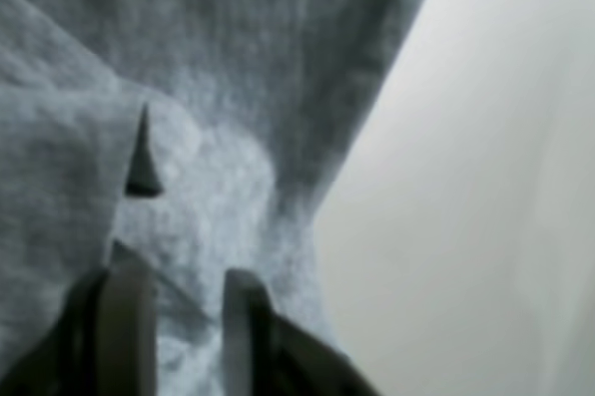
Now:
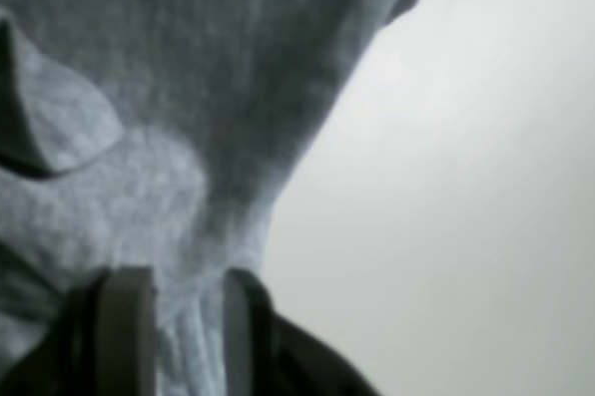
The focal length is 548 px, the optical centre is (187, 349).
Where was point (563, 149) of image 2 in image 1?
[427, 83]
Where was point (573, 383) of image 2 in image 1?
[456, 315]
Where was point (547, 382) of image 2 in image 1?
[430, 316]
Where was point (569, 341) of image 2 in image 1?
[449, 275]
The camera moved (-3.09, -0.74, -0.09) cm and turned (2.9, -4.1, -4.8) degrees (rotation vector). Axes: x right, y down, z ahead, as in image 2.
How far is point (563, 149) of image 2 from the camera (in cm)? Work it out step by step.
In image 1: (427, 83)
Lens distortion: small
Without the rotation = (427, 83) rotated by (-2.9, 4.1, 4.8) degrees = (490, 130)
Parallax in x = 490 - 563 = -73 px
Pixels from centre = 490 - 187 = 303 px
Depth = (focal length × move right - pixels from centre × move ahead) / parallax = (548 × (-3.09) - 303 × (-0.09)) / (-73) = (-1693.32 - (-27.27)) / (-73) = -1666.05 / (-73) = 22.8 cm
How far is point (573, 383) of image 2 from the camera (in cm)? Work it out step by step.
In image 1: (456, 315)
Lens distortion: small
Without the rotation = (456, 315) rotated by (-2.9, 4.1, 4.8) degrees = (507, 367)
Parallax in x = 507 - 573 = -66 px
Pixels from centre = 507 - 187 = 320 px
Depth = (focal length × move right - pixels from centre × move ahead) / parallax = (548 × (-3.09) - 320 × (-0.09)) / (-66) = (-1693.32 - (-28.8)) / (-66) = -1664.52 / (-66) = 25.2 cm
